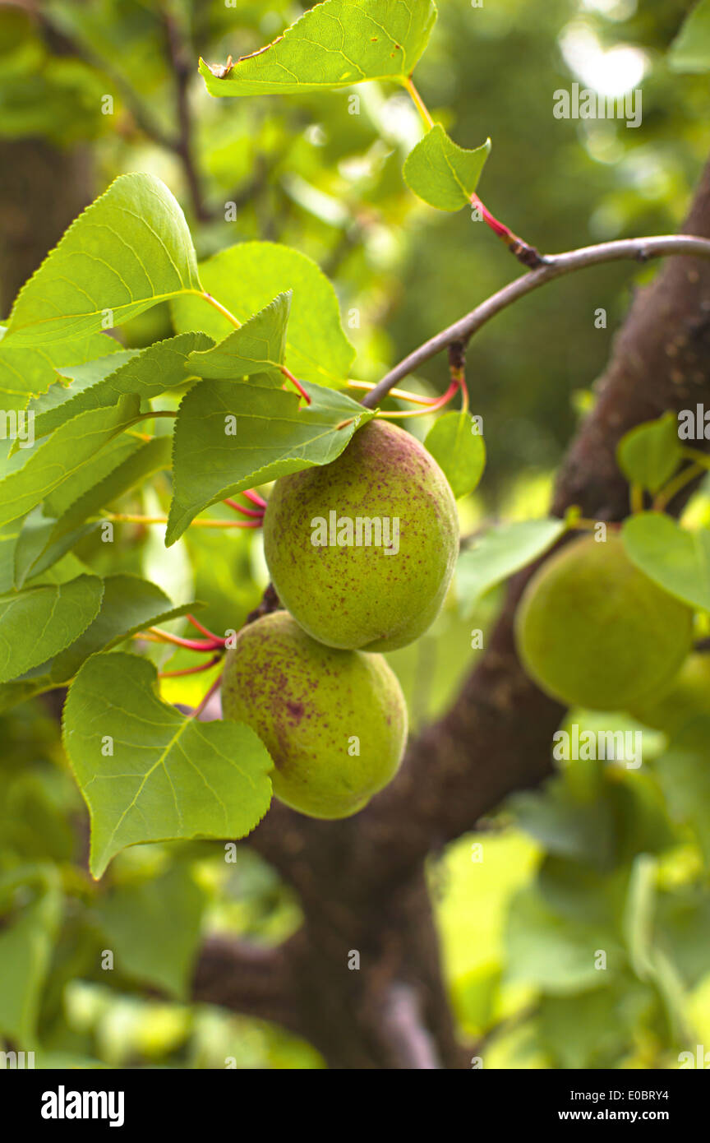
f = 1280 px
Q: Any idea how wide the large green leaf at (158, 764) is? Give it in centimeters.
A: 4.7 cm
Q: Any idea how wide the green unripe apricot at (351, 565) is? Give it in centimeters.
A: 4.1 cm
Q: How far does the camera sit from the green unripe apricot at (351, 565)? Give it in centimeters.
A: 26.6 cm
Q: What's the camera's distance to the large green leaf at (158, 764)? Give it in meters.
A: 0.267 m
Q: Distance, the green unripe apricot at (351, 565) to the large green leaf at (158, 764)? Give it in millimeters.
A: 58 mm
